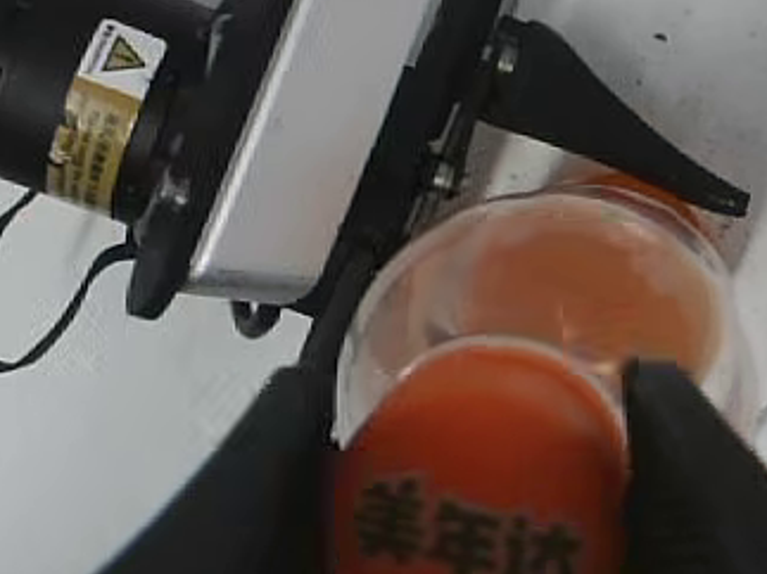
### What depth would a depth sensor at the camera report for the cap at 478,515, in metres?
About 0.105 metres

